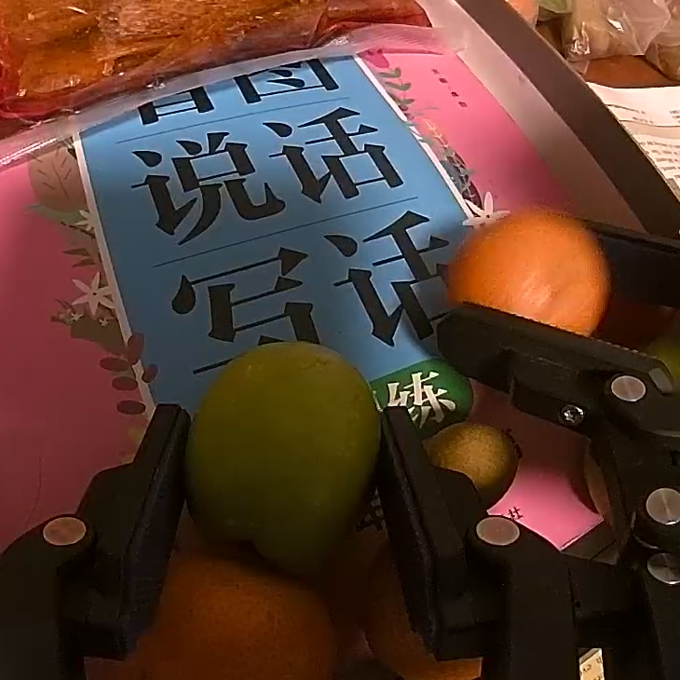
Input: Suppose something hits the smaller green fruit at pixel (477, 450) on the side next to the big green fruit at pixel (286, 428). Does the smaller green fruit at pixel (477, 450) move left or right in the image?
Output: Right.
Input: If this photo is mirrored horizontally, which side of the smaller green fruit at pixel (477, 450) will the big green fruit at pixel (286, 428) be on, left or right?
Output: Right.
